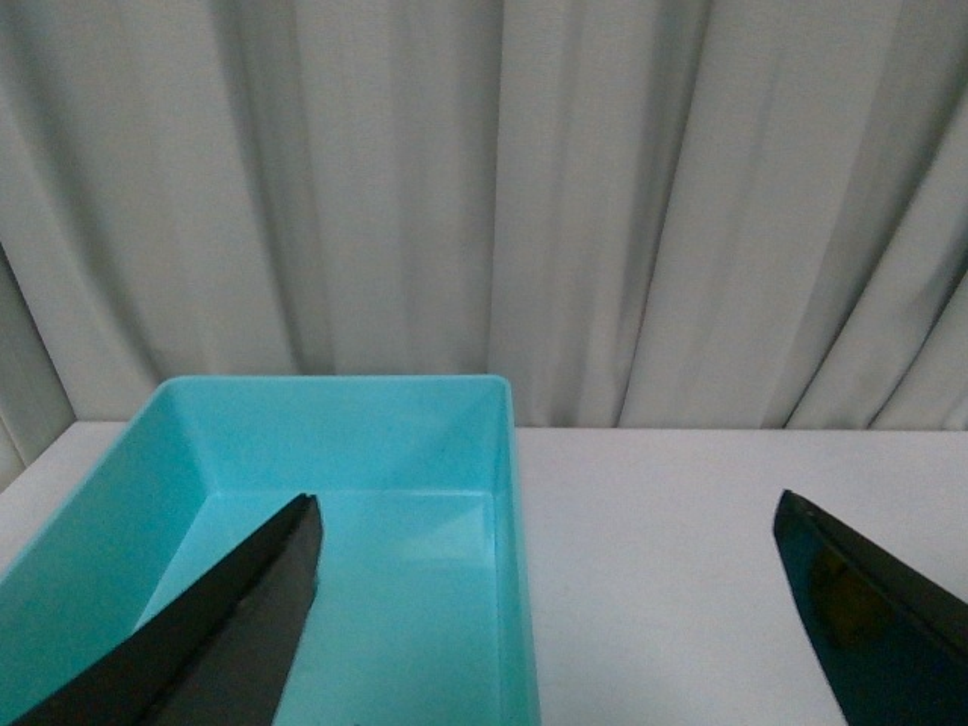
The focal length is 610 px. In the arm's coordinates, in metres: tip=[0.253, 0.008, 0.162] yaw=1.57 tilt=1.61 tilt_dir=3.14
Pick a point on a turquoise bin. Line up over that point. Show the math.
Turquoise bin: pixel (511, 499)
Going straight down, the gripper lands: below the picture
Error right in the picture ≈ 0.010 m
Error up in the picture ≈ 0.171 m
Picture right, in the arm's axes = (cos(yaw), sin(yaw)) = (cos(1.57), sin(1.57)) = (0.001, 1.000)
Picture up, in the arm's axes = (-sin(yaw), cos(yaw)) = (-1.000, 0.001)
Move = error right × picture right + error up × picture up = 0.010 × (0.001, 1.000) + 0.171 × (-1.000, 0.001) = (-0.171, 0.010) m
Target = tip + move = (0.253, 0.008) + (-0.171, 0.010) = (0.082, 0.018) m
Distance to move = √((-0.171)² + 0.010²) = 0.171 m
Already lined up (within 0.02 m)? 0.171 ≥ 0.02, so no
